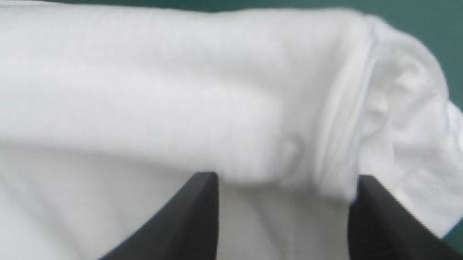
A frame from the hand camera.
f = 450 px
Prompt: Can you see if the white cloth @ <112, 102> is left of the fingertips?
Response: yep

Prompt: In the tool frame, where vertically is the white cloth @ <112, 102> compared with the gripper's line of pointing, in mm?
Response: up 10mm

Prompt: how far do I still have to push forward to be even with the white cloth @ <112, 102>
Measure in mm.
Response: 47mm

